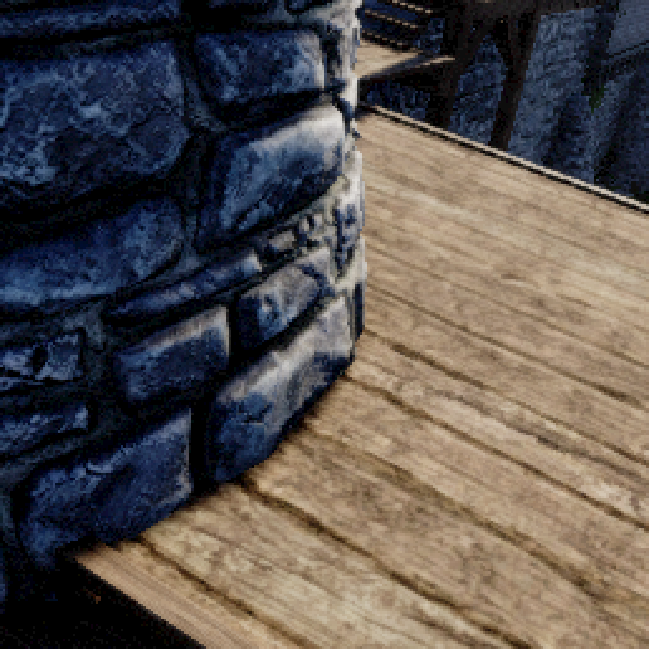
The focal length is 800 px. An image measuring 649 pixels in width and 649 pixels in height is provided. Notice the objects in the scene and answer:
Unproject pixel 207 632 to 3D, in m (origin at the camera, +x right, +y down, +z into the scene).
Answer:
(-0.32, 0.90, 2.72)

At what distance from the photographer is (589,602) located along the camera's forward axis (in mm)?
2984

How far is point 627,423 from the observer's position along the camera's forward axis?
3.88 metres

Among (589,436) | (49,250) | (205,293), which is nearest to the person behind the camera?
(49,250)

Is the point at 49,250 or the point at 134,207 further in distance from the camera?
the point at 134,207

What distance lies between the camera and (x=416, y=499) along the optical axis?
131 inches

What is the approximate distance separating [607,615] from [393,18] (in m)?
9.11

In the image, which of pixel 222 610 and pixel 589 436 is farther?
pixel 589 436

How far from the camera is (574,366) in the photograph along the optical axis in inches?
167

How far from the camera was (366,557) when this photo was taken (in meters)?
3.07

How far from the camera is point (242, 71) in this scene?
9.84 feet

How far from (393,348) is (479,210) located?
2077mm

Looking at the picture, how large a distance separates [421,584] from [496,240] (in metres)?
2.97

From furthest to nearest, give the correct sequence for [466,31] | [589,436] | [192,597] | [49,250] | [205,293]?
[466,31], [589,436], [205,293], [192,597], [49,250]

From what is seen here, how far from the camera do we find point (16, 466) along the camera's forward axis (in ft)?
9.21

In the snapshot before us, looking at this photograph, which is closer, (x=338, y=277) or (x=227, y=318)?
(x=227, y=318)

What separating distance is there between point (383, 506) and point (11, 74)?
6.57 feet

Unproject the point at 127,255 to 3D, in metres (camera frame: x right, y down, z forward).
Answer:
(-0.63, -0.25, 2.83)

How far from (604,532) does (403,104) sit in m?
9.89

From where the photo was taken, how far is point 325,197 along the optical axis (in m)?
3.64

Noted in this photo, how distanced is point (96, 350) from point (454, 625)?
4.88 feet

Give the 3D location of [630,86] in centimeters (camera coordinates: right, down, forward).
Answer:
(1116, -865, 2715)

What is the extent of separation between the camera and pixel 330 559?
9.98 feet
